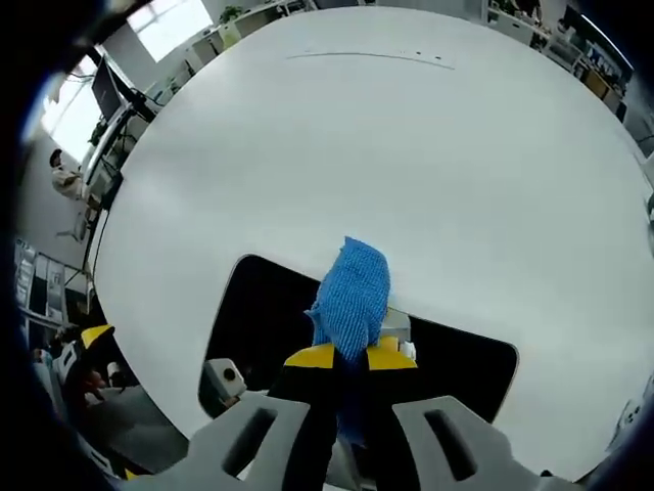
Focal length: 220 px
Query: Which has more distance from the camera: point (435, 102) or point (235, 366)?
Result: Point (435, 102)
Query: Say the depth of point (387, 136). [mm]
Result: 181 millimeters
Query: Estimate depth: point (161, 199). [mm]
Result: 221 millimeters
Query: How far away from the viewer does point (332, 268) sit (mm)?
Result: 118 millimeters
